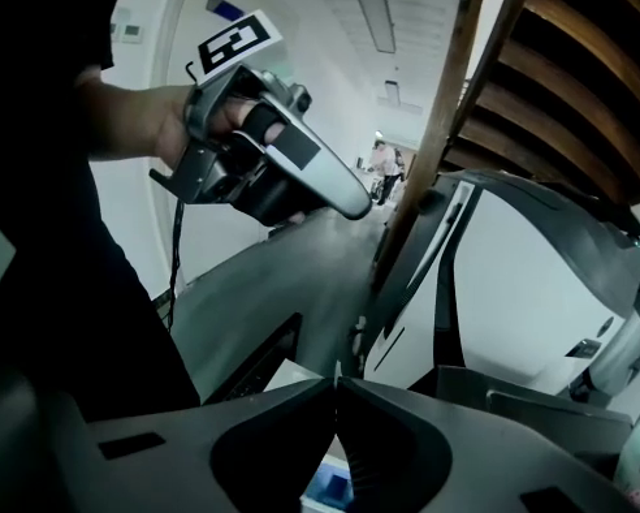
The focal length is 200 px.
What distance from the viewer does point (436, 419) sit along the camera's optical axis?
0.046 m

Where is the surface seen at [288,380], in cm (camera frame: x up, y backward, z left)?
(-11.9, -16.6, 3.3)

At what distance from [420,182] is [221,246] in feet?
5.260

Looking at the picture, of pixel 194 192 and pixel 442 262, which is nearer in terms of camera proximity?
pixel 194 192

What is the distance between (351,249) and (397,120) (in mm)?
3277

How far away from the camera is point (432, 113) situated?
100.7 cm

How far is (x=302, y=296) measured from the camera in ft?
4.830

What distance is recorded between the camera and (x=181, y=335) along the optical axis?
970 millimetres

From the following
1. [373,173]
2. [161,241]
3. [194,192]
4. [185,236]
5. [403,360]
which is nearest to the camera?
[194,192]

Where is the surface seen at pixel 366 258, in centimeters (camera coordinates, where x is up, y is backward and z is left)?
(-1.7, -217.3, -51.8)

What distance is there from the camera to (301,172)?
12.9cm

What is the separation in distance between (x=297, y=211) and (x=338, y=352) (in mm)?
1118

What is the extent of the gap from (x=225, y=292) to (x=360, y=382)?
1.455 metres

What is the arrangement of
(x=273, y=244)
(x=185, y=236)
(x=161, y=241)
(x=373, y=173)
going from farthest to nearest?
(x=373, y=173) > (x=273, y=244) > (x=185, y=236) > (x=161, y=241)

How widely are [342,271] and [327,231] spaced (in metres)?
0.903

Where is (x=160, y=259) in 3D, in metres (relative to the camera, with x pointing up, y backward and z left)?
(0.006, -1.049, 0.986)

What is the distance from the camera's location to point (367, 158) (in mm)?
4129

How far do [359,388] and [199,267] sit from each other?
1.618 metres

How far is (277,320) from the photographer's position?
122.0cm

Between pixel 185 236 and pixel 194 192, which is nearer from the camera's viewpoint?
pixel 194 192

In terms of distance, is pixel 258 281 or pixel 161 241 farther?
pixel 258 281

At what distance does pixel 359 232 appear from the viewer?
2.816 metres

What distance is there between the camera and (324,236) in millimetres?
2467
